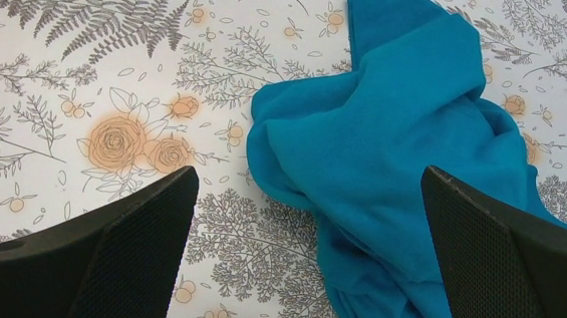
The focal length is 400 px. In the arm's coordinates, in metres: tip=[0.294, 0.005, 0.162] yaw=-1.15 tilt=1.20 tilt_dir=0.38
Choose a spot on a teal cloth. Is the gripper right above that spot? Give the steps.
Teal cloth: at (342, 145)
Where the gripper would land: (294, 205)
Error right in the image ≈ 0.022 m
Error up in the image ≈ 0.026 m
Image right, in the arm's axes = (cos(yaw), sin(yaw)) = (cos(-1.15), sin(-1.15)) = (0.408, -0.913)
Image up, in the arm's axes = (-sin(yaw), cos(yaw)) = (0.913, 0.408)
Move = error right * image right + error up * image up = 0.022 * (0.408, -0.913) + 0.026 * (0.913, 0.408) = (0.033, -0.009) m
Goal = tip + move = (0.294, 0.005) + (0.033, -0.009) = (0.327, -0.004) m
Distance to move = sqrt(0.033^2 + (-0.009)^2) = 0.034 m
Lined up (within 0.02 m)? 0.034 >= 0.02, so no
